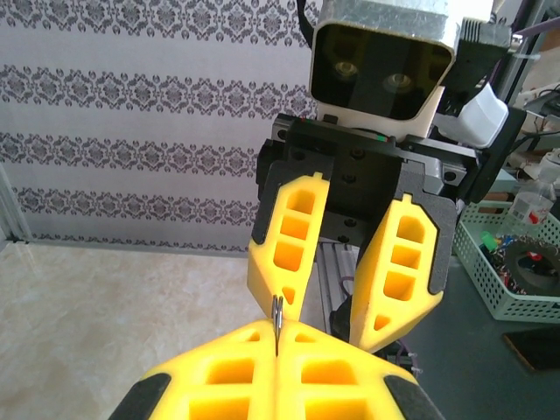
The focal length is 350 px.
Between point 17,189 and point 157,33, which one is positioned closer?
point 157,33

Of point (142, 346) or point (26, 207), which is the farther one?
point (26, 207)

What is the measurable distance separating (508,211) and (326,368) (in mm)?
921

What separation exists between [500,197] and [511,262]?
269 millimetres

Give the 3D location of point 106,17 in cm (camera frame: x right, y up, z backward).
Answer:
(-28.8, 33.4, -58.3)

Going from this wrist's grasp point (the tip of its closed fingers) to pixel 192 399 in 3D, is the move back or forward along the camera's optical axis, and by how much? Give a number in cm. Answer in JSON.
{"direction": "back", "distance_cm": 3.5}

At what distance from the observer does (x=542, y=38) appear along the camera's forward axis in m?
0.560

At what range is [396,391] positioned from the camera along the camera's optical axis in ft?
0.195

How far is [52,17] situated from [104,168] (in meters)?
0.292

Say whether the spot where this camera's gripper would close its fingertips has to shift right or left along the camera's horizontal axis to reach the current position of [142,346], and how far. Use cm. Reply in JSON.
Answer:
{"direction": "left", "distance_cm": 23.0}

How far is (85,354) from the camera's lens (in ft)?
1.872

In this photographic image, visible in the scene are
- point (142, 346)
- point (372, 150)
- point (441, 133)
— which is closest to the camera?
point (372, 150)

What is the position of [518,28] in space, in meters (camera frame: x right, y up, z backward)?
(0.412, 0.311, -0.575)

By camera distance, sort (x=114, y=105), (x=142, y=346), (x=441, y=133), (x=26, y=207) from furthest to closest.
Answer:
(x=26, y=207), (x=114, y=105), (x=142, y=346), (x=441, y=133)

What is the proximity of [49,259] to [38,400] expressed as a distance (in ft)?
1.083

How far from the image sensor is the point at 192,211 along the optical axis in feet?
2.665

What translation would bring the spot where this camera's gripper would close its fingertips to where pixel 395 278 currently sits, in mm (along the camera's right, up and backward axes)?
(46, 9, -39)

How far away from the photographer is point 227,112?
67.5cm

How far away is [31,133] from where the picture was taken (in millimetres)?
708

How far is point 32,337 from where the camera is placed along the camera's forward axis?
23.25 inches

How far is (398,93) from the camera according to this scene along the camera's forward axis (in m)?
0.128

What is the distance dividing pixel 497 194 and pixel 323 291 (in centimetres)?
58.4

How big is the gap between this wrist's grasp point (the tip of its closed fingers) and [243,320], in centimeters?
58.5

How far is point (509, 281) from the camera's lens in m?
0.696

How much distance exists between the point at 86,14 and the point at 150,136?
0.231 meters

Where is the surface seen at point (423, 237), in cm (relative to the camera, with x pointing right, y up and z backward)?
(6.0, -1.0, -13.8)

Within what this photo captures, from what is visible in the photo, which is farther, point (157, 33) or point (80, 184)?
point (80, 184)
